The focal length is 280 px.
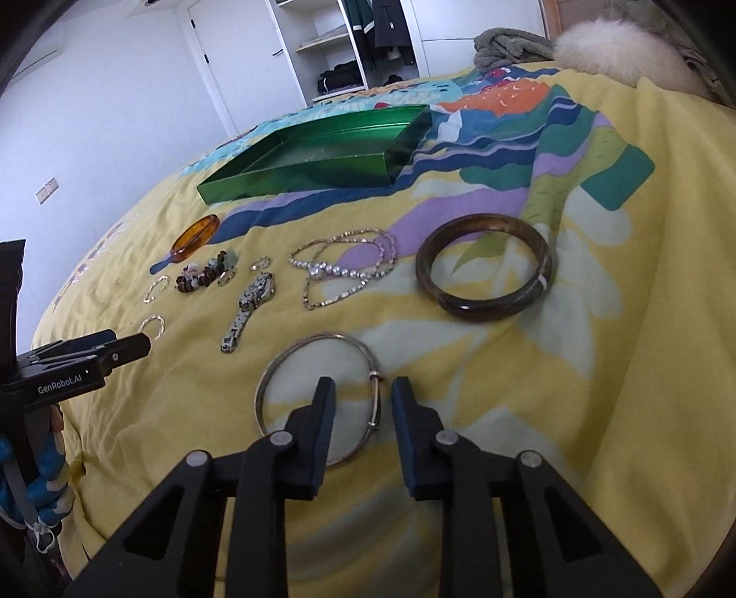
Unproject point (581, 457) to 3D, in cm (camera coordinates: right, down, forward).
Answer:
(7.6, 5.2, 6.7)

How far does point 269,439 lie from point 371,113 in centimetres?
46.4

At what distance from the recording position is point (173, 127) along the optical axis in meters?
1.52

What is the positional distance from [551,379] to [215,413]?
0.540ft

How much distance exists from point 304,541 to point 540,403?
0.10 metres

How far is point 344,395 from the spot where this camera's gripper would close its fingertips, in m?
0.01

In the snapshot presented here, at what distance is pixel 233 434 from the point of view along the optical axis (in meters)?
0.13

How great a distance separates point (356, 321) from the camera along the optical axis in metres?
0.15

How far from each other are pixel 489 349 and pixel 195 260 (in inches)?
11.15

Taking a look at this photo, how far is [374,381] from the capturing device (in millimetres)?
122

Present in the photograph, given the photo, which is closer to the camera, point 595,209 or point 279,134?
point 595,209

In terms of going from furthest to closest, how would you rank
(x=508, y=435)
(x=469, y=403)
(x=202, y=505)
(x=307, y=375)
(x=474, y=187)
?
(x=474, y=187), (x=307, y=375), (x=469, y=403), (x=508, y=435), (x=202, y=505)

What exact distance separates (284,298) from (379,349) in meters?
0.08

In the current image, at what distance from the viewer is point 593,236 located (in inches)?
4.27

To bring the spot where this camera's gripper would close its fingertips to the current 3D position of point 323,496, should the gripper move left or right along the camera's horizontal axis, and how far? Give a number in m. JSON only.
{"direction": "left", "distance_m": 0.018}

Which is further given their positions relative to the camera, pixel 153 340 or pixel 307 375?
pixel 153 340

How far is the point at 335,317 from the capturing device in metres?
0.15

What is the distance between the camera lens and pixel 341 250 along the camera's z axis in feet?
0.63

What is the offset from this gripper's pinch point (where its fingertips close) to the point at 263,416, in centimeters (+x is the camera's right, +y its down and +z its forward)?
(-5.2, 1.8, 0.1)

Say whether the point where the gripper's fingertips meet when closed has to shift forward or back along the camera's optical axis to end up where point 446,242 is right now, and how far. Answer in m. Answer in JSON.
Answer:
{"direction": "forward", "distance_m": 0.035}

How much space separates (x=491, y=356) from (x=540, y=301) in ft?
0.12

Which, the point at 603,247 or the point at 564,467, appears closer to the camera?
the point at 564,467

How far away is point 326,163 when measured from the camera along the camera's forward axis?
245mm

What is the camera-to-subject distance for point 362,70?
3.876ft

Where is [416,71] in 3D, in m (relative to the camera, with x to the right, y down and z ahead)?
(0.322, -1.486, 1.271)

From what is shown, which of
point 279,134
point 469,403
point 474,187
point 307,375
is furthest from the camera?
point 279,134

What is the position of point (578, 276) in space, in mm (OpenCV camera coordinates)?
(101, -16, 105)
